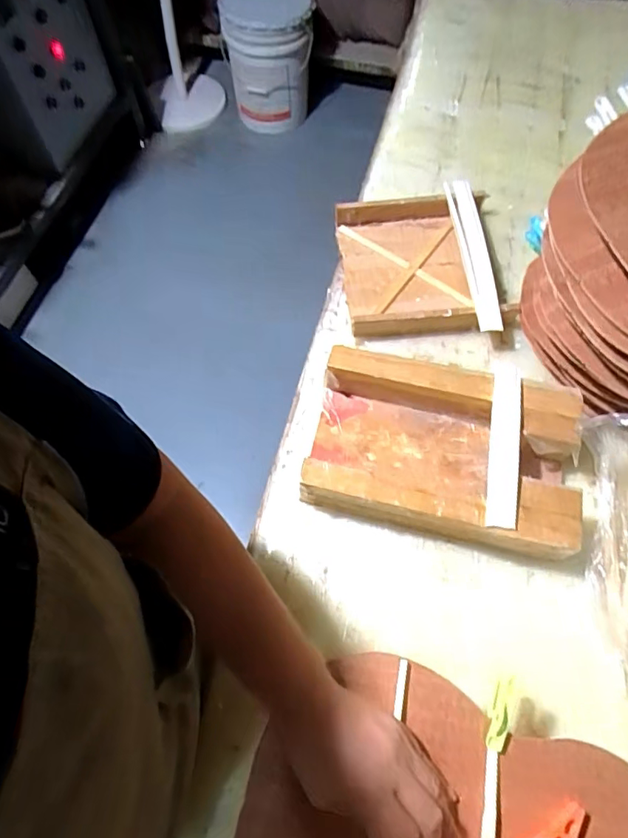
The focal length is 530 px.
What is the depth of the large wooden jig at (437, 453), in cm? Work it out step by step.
Edges: (303, 460), (582, 520)
True span: about 30.0 cm
Span in the image = sqrt((582 - 303)^2 + (520 - 460)^2) = 285 px
Distance = focal length * true span / span in the image = 530 * 30.0 / 285 = 55.8 cm
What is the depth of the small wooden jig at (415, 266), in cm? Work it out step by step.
Edges: (399, 199), (413, 335)
True span: about 17.7 cm
Span in the image = sqrt((413 - 399)^2 + (335 - 199)^2) = 137 px
Distance = focal length * true span / span in the image = 530 * 17.7 / 137 = 68.5 cm
